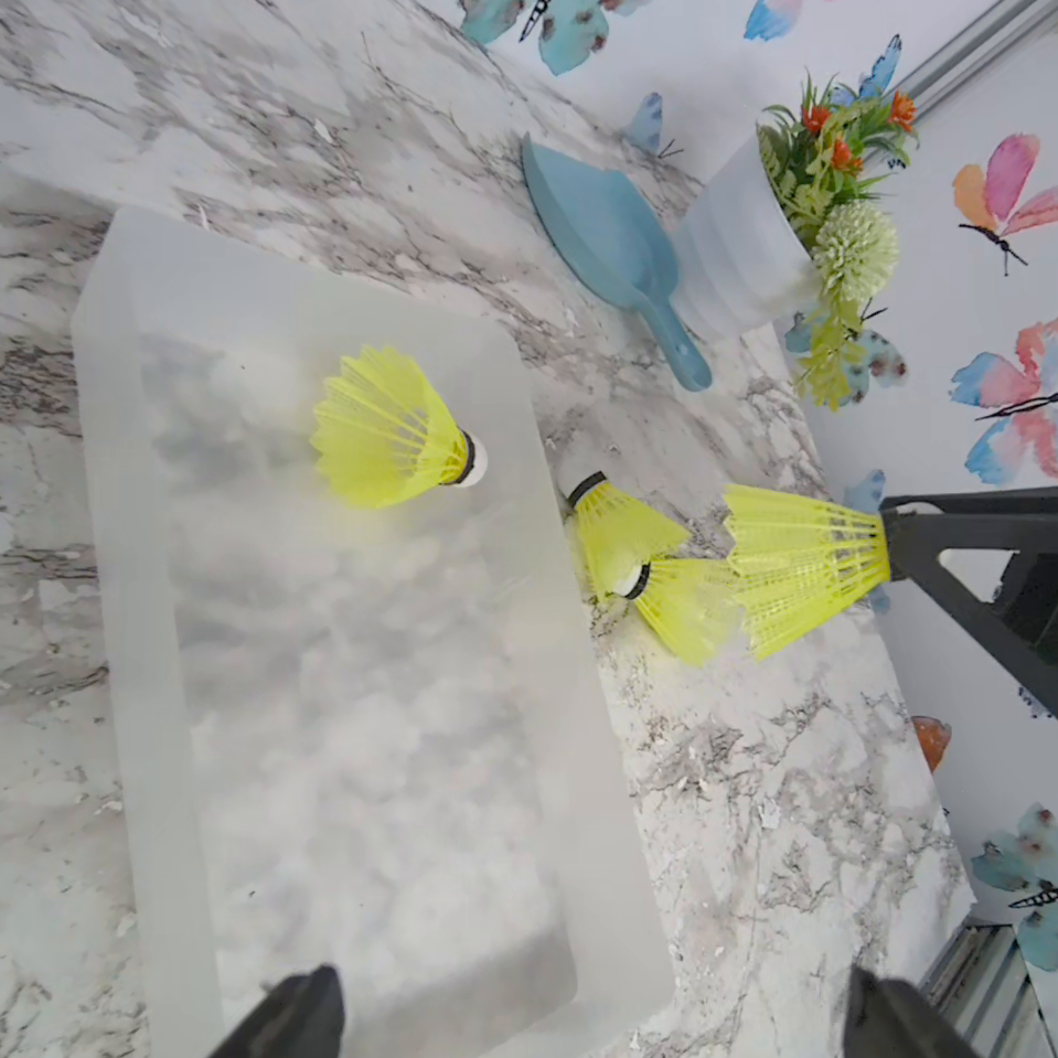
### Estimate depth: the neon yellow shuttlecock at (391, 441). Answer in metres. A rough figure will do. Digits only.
0.31

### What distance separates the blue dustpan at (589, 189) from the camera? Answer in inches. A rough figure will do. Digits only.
22

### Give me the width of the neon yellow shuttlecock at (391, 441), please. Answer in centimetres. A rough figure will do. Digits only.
6

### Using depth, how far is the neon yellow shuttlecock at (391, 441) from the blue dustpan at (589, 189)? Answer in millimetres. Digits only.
357

